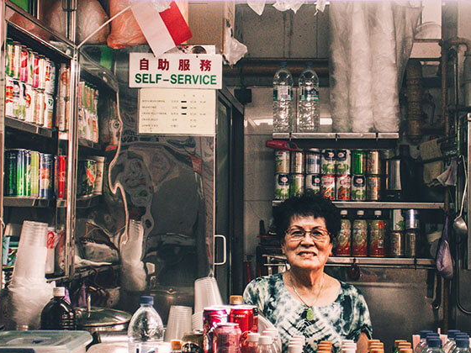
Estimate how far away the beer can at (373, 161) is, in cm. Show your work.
Edge pixels: (373, 150), (373, 175)
Actual span ~ 17.8 cm
Span in the image = 175 - 150 = 25 px
Focal length ~ 610 px
Distance = focal length * actual span / span in the image = 610 * 17.8 / 25 = 434.3 cm
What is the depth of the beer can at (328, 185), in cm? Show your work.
Edge pixels: (329, 174), (329, 199)
Actual span ~ 17.9 cm
Span in the image = 199 - 174 = 25 px
Distance = focal length * actual span / span in the image = 610 * 17.9 / 25 = 436.8 cm
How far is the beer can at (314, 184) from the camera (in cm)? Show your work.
Edge pixels: (313, 173), (313, 193)
Actual span ~ 13.8 cm
Span in the image = 193 - 173 = 20 px
Distance = focal length * actual span / span in the image = 610 * 13.8 / 20 = 420.9 cm
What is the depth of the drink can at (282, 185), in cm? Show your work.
Edge pixels: (282, 174), (281, 200)
Actual span ~ 18.8 cm
Span in the image = sqrt((282 - 281)**2 + (200 - 174)**2) = 26 px
Distance = focal length * actual span / span in the image = 610 * 18.8 / 26 = 441.1 cm
